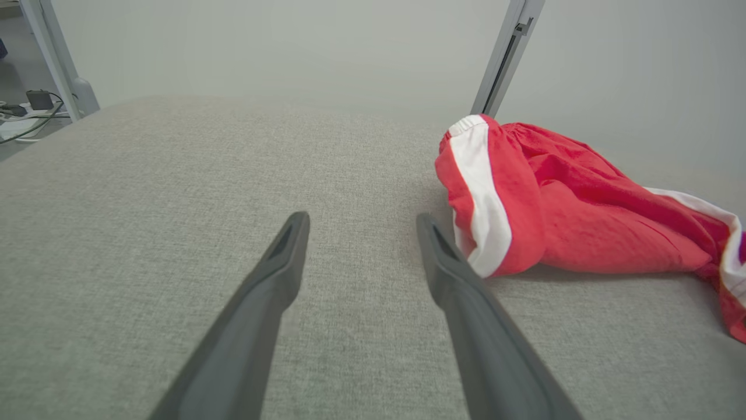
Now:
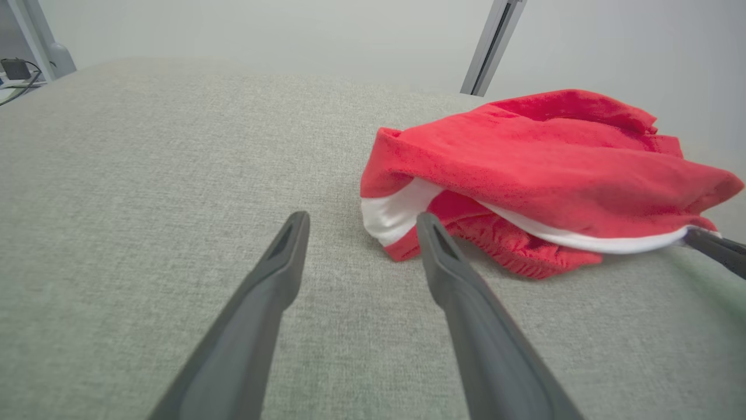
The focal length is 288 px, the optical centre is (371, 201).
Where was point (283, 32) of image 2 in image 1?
[295, 68]
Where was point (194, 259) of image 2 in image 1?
[208, 316]
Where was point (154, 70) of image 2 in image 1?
[172, 112]
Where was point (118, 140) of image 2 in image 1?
[136, 187]
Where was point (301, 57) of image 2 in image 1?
[312, 90]
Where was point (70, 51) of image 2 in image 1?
[92, 86]
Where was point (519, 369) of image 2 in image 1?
on the gripper
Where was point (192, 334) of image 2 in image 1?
hidden
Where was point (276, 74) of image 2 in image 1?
[289, 115]
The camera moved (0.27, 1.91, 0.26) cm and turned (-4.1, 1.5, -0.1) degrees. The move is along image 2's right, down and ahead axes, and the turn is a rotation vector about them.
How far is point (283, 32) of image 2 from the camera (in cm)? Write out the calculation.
Same point in image 1: (295, 68)
Lens distortion: small
Without the rotation = (295, 68) rotated by (4.1, -1.5, 0.1) degrees = (284, 41)
Disparity in y = 41 − 32 = 9 px, too small to triangulate
Estimated depth ≈ 61.6 cm
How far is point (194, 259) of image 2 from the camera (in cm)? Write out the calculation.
Same point in image 1: (208, 316)
Lens distortion: small
Without the rotation = (208, 316) rotated by (4.1, -1.5, 0.1) degrees = (202, 294)
Disparity in y = 294 − 259 = 35 px
Pixels from centre = 294 − 201 = 93 px
Depth = (focal length × move down − pixels from centre × move ahead) / disparity = (288 × 1.91 − 93 × 0.26) / 35 = (550.08 − 24.18) / 35 = 525.9 / 35 = 15.0 cm
